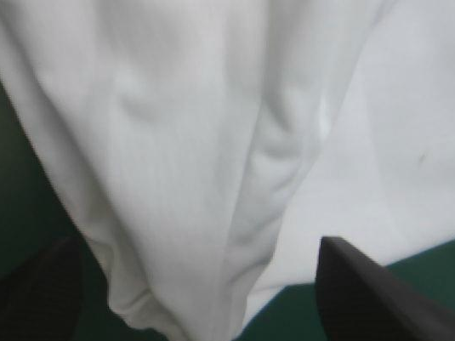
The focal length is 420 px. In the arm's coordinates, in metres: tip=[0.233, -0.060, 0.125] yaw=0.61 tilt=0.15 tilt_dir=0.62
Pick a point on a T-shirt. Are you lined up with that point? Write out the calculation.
T-shirt: pixel (201, 159)
Spot straight below the gripper: (198, 246)
Error right in the image ≈ 0.003 m
Error up in the image ≈ 0.025 m
Image right, in the arm's axes = (cos(yaw), sin(yaw)) = (cos(0.61), sin(0.61)) = (0.820, 0.573)
Image up, in the arm's axes = (-sin(yaw), cos(yaw)) = (-0.573, 0.820)
Move = error right · image right + error up · image up = 0.003 · (0.820, 0.573) + 0.025 · (-0.573, 0.820) = (-0.012, 0.022) m
Goal = tip + move = (0.233, -0.060) + (-0.012, 0.022) = (0.221, -0.038) m
Length of the move = √((-0.012)² + 0.022²) = 0.025 m
Lined up (within 0.02 m)? 0.025 ≥ 0.02, so no
